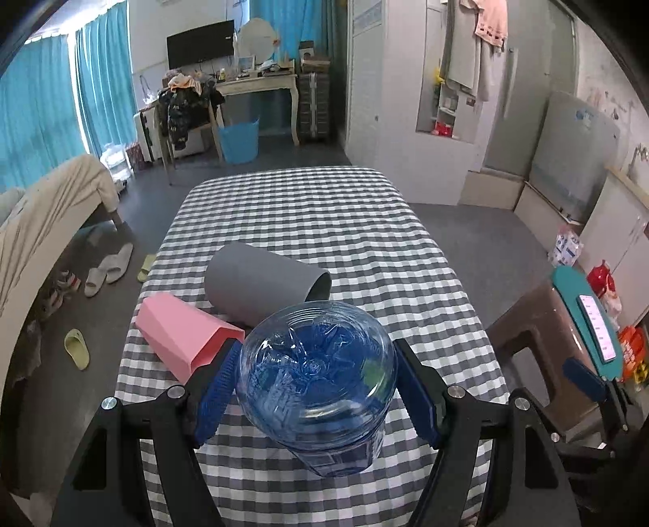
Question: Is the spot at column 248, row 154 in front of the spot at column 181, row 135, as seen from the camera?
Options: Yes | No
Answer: No

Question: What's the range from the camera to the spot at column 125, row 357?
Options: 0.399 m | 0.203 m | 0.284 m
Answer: 0.203 m

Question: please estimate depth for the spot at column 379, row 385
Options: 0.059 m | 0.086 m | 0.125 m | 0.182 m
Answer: 0.086 m

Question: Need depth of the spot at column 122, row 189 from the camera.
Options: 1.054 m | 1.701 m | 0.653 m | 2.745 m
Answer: 1.701 m

